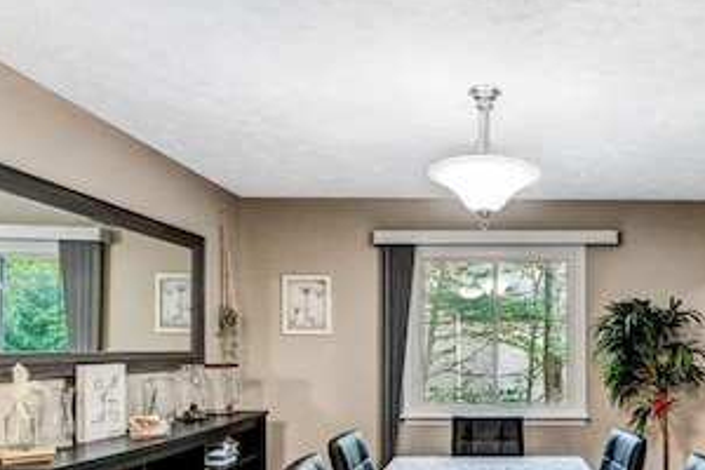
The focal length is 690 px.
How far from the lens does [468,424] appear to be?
163 inches

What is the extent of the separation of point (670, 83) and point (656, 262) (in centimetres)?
244

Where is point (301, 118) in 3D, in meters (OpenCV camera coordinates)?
(-0.20, -0.52, 3.41)

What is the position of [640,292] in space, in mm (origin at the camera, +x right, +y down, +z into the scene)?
(2090, 398, 4695)

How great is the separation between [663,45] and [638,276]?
2.79 m

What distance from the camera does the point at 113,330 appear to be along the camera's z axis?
3.64 meters

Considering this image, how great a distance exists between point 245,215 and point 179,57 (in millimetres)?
2589

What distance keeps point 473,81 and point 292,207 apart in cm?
273

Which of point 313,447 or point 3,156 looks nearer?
point 3,156

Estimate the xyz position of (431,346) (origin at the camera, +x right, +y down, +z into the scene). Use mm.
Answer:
(589, 825, 5026)

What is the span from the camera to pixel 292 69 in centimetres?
282

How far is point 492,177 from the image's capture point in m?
2.67

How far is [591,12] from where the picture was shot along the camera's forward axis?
2.14 metres

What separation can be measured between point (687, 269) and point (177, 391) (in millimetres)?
3505

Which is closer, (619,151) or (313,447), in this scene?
(619,151)

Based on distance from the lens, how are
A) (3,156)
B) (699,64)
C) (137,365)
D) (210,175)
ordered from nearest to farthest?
1. (699,64)
2. (3,156)
3. (137,365)
4. (210,175)

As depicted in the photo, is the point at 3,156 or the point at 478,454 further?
the point at 478,454

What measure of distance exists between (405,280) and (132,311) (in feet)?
6.18

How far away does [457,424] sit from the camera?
4155 millimetres

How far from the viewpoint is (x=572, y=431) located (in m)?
4.65

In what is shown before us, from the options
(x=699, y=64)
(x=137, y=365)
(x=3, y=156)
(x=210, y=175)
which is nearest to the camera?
(x=699, y=64)

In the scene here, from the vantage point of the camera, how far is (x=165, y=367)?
4.12 meters

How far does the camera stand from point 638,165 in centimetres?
383
